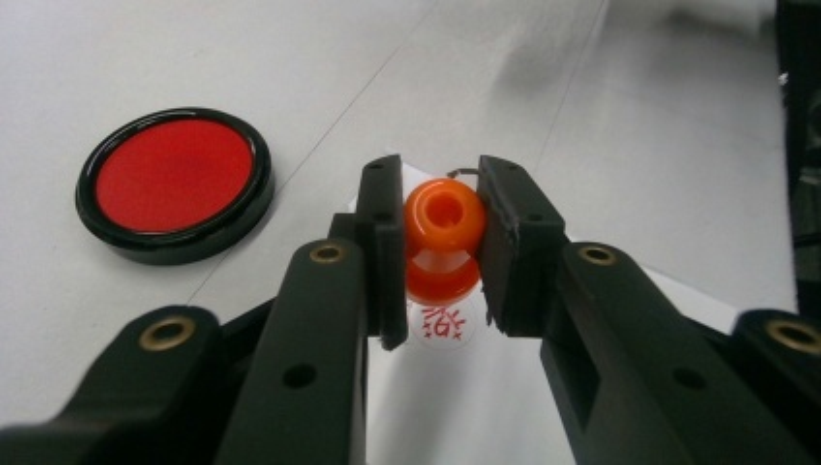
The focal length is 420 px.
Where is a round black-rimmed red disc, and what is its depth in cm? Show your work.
Location: (175, 183)
Edge pixels: (78, 186), (272, 186)
Size in the image = 272 - 78 = 194 px
Actual size ≈ 6.7 cm
Depth = focal length × actual size / size in the image = 420 × 6.7 / 194 = 14.5 cm
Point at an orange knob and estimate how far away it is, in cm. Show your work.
Location: (442, 206)
Edge pixels: (445, 179), (445, 305)
Size in the image = 305 - 179 = 126 px
Actual size ≈ 3.1 cm
Depth = focal length × actual size / size in the image = 420 × 3.1 / 126 = 10.3 cm
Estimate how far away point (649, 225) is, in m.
0.174
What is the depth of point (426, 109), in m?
0.203
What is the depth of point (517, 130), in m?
0.200
